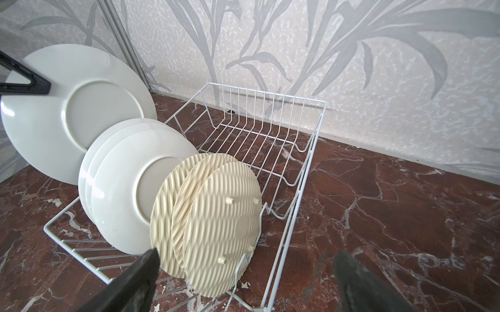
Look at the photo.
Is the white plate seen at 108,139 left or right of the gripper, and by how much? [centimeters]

For the white plate seen at 108,139: 20.7 cm left.

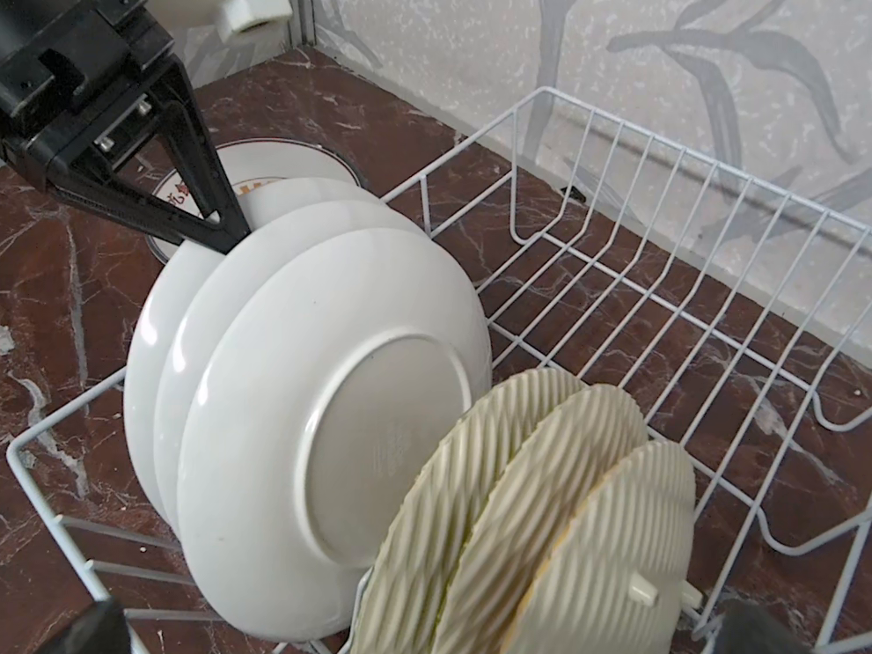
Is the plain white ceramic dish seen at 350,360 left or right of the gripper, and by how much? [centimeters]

For the plain white ceramic dish seen at 350,360: 3.1 cm left.

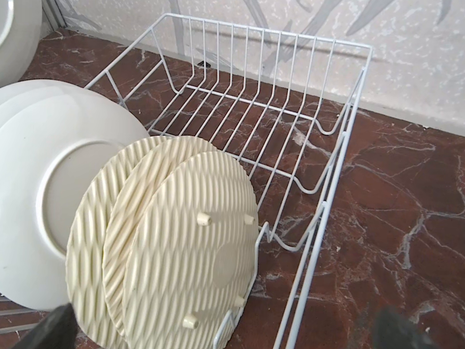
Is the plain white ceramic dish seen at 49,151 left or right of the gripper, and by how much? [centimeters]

For the plain white ceramic dish seen at 49,151: 15.3 cm left.

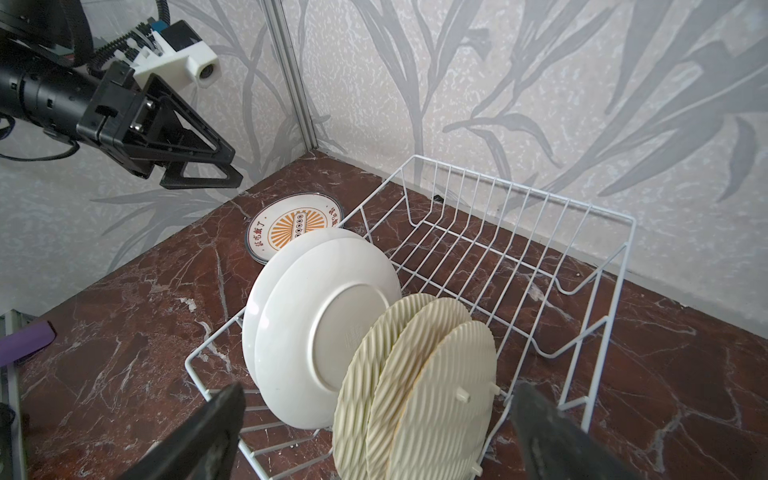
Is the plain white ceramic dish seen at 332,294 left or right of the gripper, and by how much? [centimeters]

For the plain white ceramic dish seen at 332,294: 4.6 cm left.

